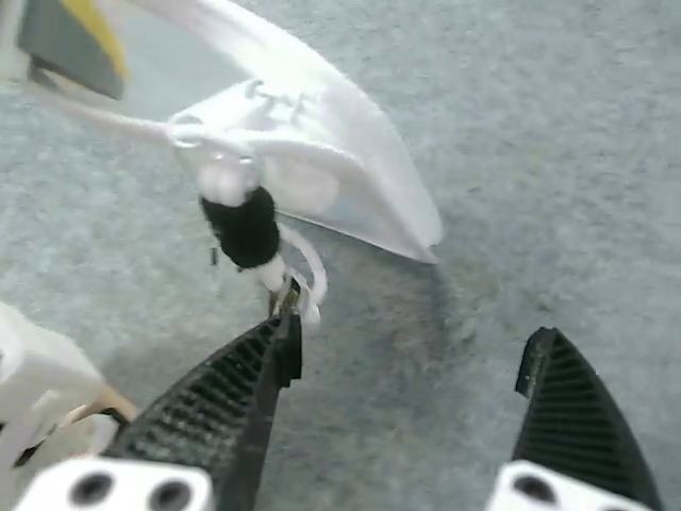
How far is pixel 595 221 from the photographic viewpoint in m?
0.28

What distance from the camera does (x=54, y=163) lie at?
348 mm

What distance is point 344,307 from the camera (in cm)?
28.2

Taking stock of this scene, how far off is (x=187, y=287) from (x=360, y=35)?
222mm

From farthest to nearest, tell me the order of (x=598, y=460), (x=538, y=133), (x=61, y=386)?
(x=538, y=133) > (x=61, y=386) > (x=598, y=460)

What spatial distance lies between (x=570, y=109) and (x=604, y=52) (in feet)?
0.18

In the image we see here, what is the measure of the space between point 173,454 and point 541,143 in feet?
0.96

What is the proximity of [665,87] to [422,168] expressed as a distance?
166mm

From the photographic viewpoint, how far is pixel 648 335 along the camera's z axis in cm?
25.5

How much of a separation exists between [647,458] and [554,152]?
0.581 feet

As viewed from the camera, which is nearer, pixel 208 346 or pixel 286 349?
pixel 286 349

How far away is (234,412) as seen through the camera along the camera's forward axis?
94mm

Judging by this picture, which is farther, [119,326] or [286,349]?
[119,326]

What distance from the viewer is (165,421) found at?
0.09 meters

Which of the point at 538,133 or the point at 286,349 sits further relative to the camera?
the point at 538,133

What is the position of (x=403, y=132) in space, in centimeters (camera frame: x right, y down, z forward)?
(4.7, -7.9, 32.2)

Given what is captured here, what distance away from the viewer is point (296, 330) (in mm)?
126

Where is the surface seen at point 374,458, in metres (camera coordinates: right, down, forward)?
(0.021, 0.107, 0.250)

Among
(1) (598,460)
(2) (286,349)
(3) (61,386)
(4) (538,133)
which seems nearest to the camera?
(1) (598,460)

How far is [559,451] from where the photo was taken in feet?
0.27

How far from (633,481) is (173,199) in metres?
0.30

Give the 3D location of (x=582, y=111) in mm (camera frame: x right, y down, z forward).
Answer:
(160, -90, 312)

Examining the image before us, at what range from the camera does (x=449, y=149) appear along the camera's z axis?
31.3 centimetres
